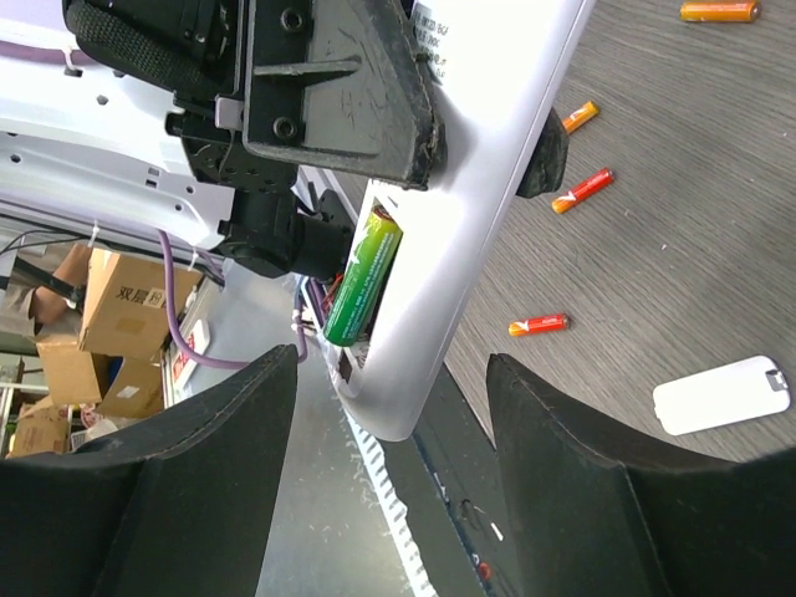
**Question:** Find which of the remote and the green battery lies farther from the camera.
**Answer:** The green battery is more distant.

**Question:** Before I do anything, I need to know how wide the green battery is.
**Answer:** Somewhere near 11 mm.

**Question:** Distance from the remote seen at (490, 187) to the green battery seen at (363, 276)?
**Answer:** It comes to 44 mm.

